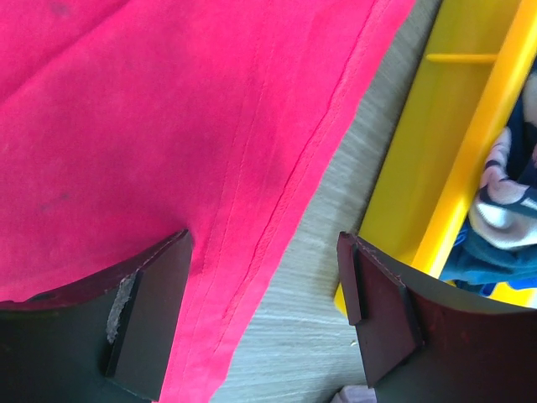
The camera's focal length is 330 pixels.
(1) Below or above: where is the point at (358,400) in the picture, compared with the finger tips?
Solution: below
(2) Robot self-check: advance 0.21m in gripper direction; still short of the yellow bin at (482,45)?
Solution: no
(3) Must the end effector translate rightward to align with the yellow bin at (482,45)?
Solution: yes
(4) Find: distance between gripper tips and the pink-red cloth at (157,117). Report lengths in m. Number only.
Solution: 0.068
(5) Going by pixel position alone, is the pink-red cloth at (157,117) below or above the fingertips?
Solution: above
